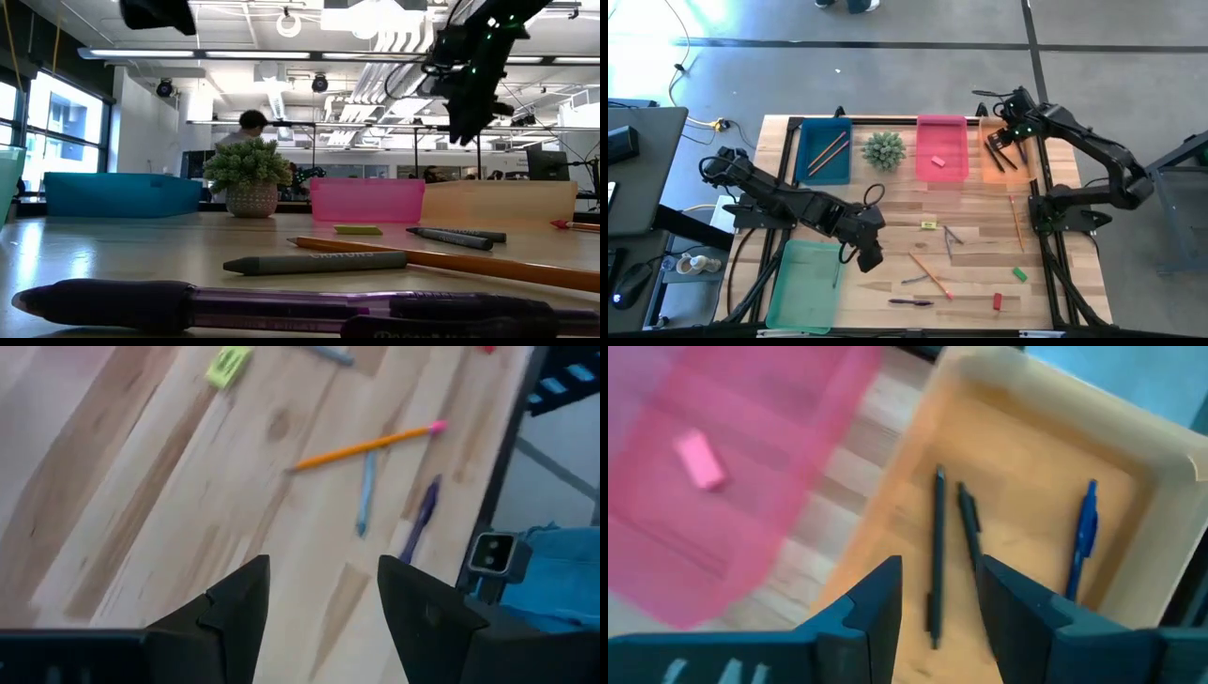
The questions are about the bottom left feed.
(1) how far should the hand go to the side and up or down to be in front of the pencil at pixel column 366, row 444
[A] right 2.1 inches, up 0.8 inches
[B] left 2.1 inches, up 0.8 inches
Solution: A
